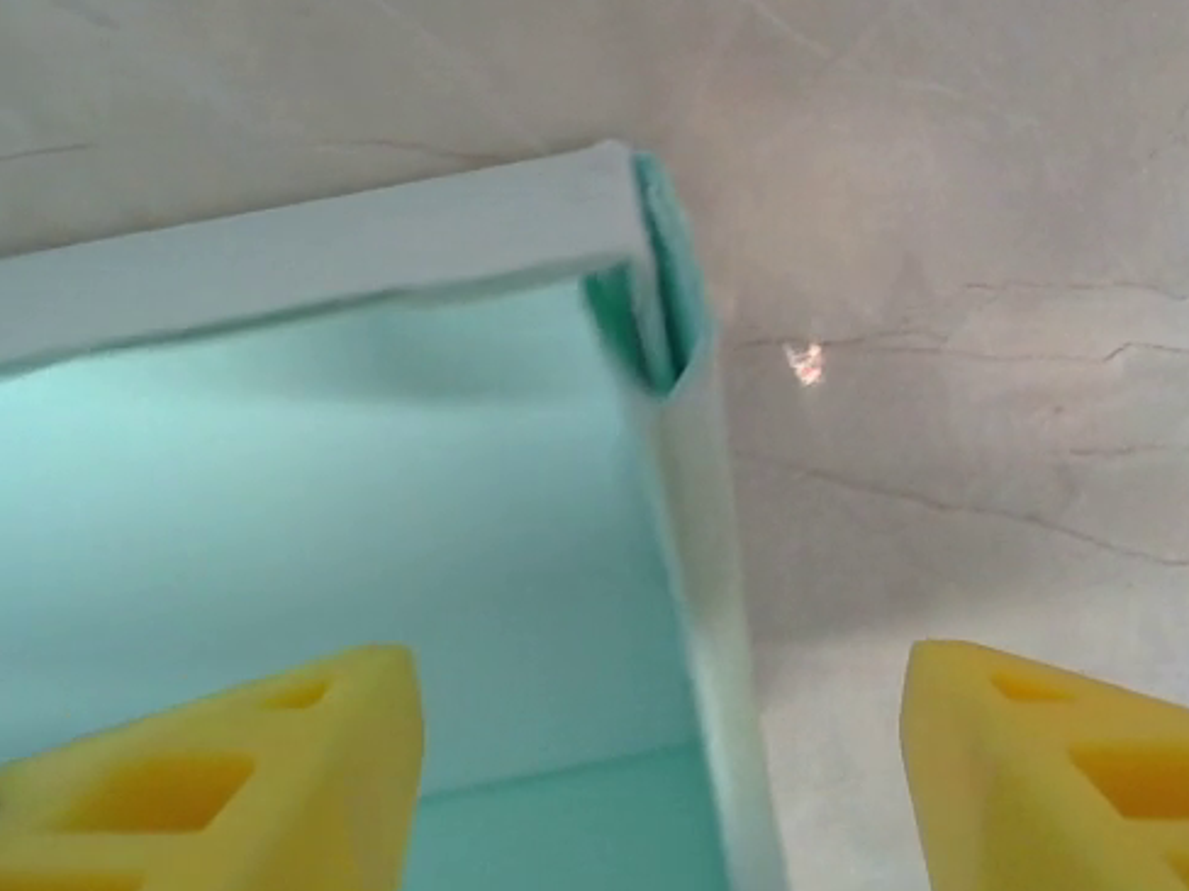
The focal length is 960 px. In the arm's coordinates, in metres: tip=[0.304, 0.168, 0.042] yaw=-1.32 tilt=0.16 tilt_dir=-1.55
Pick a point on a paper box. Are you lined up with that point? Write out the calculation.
Paper box: at (242, 500)
Spot straight below the gripper: (613, 473)
Gap right in the picture ≈ -0.046 m
Gap up in the picture ≈ 0.001 m
Picture right, in the arm's axes = (cos(yaw), sin(yaw)) = (cos(-1.32), sin(-1.32)) = (0.248, -0.969)
Picture up, in the arm's axes = (-sin(yaw), cos(yaw)) = (0.969, 0.248)
Move = gap right * picture right + gap up * picture up = -0.046 * (0.248, -0.969) + 0.001 * (0.969, 0.248) = (-0.010, 0.045) m
Target = tip + move = (0.304, 0.168) + (-0.010, 0.045) = (0.294, 0.213) m
Length of the move = sqrt((-0.010)^2 + 0.045^2) = 0.046 m
Lined up (within 0.02 m)? 0.046 >= 0.02, so no
